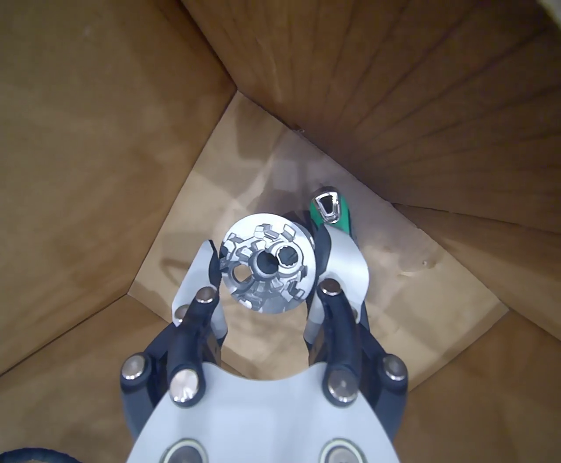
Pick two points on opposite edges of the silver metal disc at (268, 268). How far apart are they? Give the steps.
Real size ≈ 5.4 cm
Edge pixels: (268, 213), (268, 313)
Apparent size = 313 − 213 = 100 px
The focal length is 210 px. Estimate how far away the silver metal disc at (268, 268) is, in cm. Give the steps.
Distance from the camera = focal length × real size / apparent size = 210 × 5.4 / 100 = 11.3 cm
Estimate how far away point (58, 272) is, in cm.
11.0
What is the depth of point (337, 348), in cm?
6.7
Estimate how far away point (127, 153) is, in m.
0.10
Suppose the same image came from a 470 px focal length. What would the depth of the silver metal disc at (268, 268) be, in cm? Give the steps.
Distance from the camera = focal length × real size / apparent size = 470 × 5.4 / 100 = 25.4 cm
